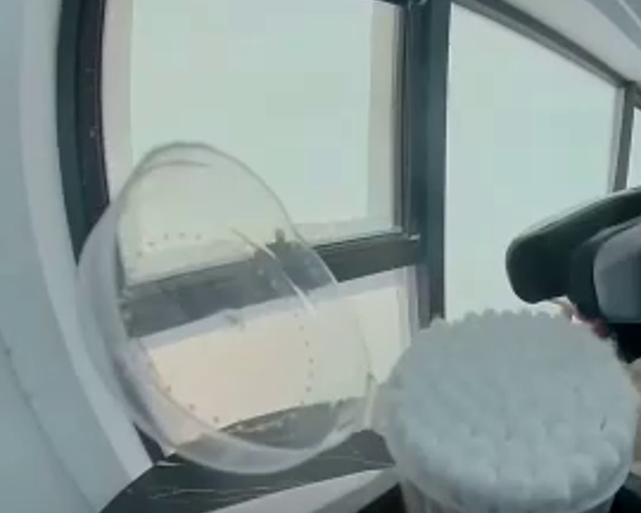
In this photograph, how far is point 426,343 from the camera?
73mm

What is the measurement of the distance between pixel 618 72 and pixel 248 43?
1.95 m

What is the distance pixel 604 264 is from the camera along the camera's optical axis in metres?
0.08

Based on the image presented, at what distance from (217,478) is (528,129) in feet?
5.05

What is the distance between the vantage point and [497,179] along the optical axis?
1.27 metres

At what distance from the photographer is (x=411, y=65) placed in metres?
0.98

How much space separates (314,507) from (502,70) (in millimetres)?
1491

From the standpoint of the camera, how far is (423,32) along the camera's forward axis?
0.94 m

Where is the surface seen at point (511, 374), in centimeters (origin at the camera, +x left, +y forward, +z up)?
(-3.5, 5.9, -2.3)

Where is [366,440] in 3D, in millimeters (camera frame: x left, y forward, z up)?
(-58, 573, -307)

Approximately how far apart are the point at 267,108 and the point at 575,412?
3.181 feet

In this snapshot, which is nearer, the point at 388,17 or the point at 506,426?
the point at 506,426

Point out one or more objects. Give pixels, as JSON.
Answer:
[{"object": "lid", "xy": [210, 312]}]

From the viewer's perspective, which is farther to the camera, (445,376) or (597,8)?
(597,8)

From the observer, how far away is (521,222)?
4.532ft

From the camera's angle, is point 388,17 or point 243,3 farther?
point 388,17

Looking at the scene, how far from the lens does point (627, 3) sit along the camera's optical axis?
0.98m

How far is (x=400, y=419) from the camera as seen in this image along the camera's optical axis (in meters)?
0.06
